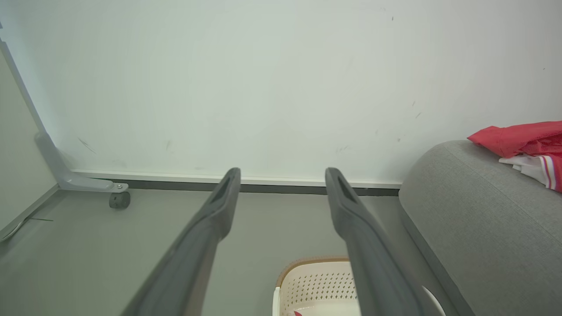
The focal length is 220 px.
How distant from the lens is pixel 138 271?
0.53 meters

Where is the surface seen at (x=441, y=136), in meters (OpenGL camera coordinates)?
(0.562, 0.108, -0.736)

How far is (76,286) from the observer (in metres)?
0.48

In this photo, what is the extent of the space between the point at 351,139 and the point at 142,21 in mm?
659

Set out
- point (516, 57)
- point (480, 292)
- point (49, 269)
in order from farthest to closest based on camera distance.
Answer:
point (516, 57), point (49, 269), point (480, 292)

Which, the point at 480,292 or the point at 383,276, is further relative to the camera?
the point at 480,292

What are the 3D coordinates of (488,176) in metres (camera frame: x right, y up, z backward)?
(0.464, -0.021, -0.460)

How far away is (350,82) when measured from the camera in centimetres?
60.9

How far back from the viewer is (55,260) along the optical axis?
1.693 ft

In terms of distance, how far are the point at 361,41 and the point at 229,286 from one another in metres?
0.72

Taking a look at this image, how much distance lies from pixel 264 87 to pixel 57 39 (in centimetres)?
52.7

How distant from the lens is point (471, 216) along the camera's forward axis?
45.4 cm

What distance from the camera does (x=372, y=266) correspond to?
7.1 cm

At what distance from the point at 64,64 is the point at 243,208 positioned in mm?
637

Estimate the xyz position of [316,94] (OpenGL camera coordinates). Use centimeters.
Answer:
(10.1, 21.2, -62.0)

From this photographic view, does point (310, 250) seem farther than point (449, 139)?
No

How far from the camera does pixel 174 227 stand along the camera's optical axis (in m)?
0.64

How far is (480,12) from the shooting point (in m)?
0.53

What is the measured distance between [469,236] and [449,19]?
54.8cm

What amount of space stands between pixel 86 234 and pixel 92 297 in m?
0.20

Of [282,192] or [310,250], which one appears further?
[282,192]

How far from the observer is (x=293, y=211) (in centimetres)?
75.6

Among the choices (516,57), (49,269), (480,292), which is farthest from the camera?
(516,57)
